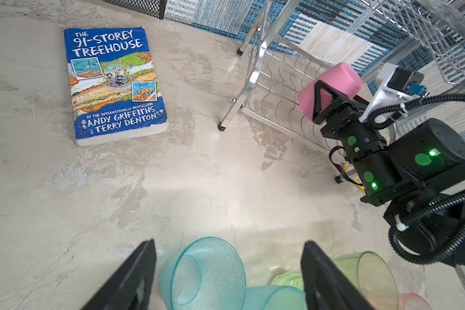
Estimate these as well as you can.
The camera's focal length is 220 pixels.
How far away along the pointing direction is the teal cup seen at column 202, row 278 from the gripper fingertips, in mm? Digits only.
125
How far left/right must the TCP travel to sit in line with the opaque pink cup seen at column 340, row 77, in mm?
213 to the right
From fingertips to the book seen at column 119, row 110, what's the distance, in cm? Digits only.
31.0
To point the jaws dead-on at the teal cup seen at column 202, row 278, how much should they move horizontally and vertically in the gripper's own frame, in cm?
3.3 to the left; 22.4 down
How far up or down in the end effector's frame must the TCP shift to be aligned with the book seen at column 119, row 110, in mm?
44 down
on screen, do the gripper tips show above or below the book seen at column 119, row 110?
below
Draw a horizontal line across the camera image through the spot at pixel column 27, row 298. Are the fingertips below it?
no
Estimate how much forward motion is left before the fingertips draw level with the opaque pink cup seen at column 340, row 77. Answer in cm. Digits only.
33.9
